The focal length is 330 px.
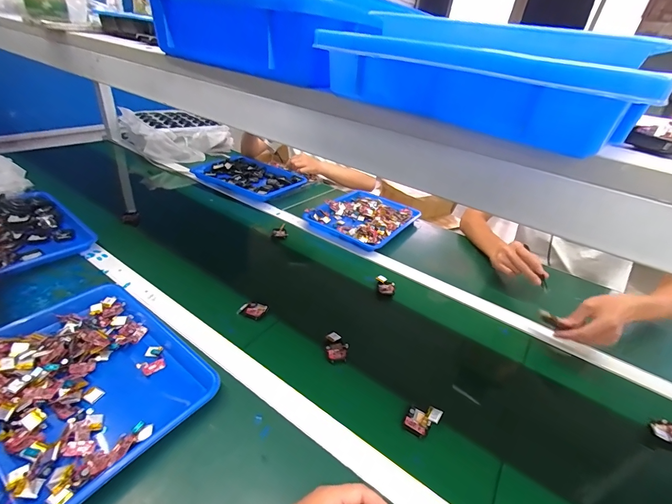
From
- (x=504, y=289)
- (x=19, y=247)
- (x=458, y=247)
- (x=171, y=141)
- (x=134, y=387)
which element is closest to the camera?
(x=134, y=387)

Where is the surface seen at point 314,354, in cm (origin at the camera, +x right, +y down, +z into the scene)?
(-3.8, 18.0, 58.5)

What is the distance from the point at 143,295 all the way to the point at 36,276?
0.677 ft

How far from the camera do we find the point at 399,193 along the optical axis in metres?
2.352

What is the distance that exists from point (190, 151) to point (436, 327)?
1.022 metres

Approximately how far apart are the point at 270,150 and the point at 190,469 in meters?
1.106

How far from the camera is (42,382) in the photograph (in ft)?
1.457

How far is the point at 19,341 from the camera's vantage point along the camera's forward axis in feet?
1.581

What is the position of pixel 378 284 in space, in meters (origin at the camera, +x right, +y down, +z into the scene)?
(0.094, 0.071, 0.734)

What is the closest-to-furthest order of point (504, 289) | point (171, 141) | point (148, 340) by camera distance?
point (148, 340) → point (504, 289) → point (171, 141)

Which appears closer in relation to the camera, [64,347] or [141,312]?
[64,347]

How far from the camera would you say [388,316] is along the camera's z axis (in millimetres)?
708

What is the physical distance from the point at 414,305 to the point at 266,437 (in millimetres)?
395

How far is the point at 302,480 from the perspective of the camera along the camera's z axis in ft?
1.335

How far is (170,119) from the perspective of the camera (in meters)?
1.240

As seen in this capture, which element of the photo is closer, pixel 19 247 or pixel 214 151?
pixel 19 247

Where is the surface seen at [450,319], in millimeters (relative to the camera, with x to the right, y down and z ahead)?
(241, 144, 704)

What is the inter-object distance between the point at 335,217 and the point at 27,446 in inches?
29.52

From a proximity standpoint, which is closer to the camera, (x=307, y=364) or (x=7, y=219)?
(x=307, y=364)

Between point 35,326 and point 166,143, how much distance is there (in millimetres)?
833

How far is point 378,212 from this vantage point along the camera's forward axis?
0.975 metres

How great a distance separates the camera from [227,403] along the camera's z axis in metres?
0.473

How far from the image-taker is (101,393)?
1.514ft
